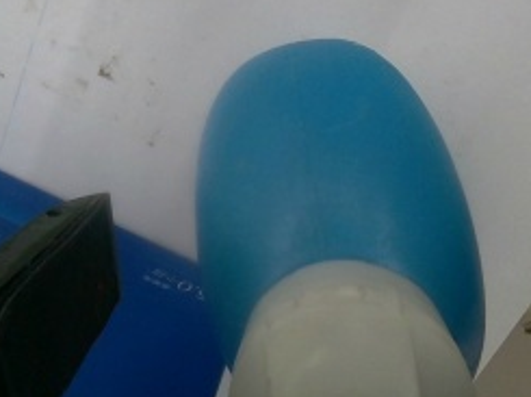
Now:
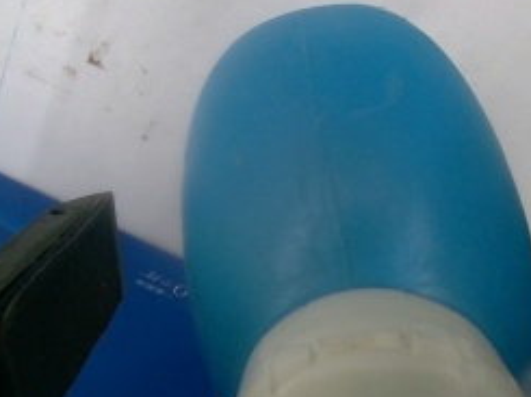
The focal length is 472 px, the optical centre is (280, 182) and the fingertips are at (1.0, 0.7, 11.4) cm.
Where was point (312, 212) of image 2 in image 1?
[298, 203]
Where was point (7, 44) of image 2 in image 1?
[24, 58]
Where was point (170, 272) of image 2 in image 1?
[174, 269]
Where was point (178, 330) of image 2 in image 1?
[182, 321]
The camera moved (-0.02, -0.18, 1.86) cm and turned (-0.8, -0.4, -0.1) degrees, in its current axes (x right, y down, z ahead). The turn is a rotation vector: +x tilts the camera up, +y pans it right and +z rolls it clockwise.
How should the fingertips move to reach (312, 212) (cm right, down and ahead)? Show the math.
In image 1: (298, 203)
Lens distortion: small
With the camera's turn undone = (298, 203) rotated by (0.8, 0.4, 0.1) degrees = (301, 196)
Shift in y = 196 - 212 = -16 px
Pixels from centre = 196 - 182 = 14 px
Depth = (focal length * move down - pixels from centre * move ahead) / shift = (472 * (-0.18) - 14 * 1.86) / (-16) = (-84.96 - 26.04) / (-16) = -111 / (-16) = 6.9 cm
Right of the camera = (x - centre x) * depth / focal length = (312 - 280) * 6.9 / 472 = 0.5 cm
Down from the camera = (y - centre y) * depth / focal length = (212 - 182) * 6.9 / 472 = 0.4 cm
Offset = (right, down, depth) - fingertips = (0.5, 0.4, 6.9) - (1.0, 0.7, 11.4) = (-0.5, -0.3, -4.5) cm
Would closing now pinch that exact spot? maybe
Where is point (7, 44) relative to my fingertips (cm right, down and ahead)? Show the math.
In image 1: (24, 58)
Lens distortion: small
With the camera's turn undone = (24, 58) rotated by (0.8, 0.4, 0.1) degrees = (28, 51)
Shift in x = 28 - 7 = 21 px
Pixels from centre = 28 - 280 = -252 px
Depth = (focal length * move right - pixels from centre * move ahead) / shift = (472 * (-0.02) - (-252) * 1.86) / 21 = (-9.44 - (-468.72)) / 21 = 459.28 / 21 = 21.9 cm
Right of the camera: about -12.8 cm
Down from the camera: about -6.5 cm
Offset = (right, down, depth) - fingertips = (-12.8, -6.5, 21.9) - (1.0, 0.7, 11.4) = (-13.8, -7.2, 10.5) cm
Would closing now pinch that exact spot? no
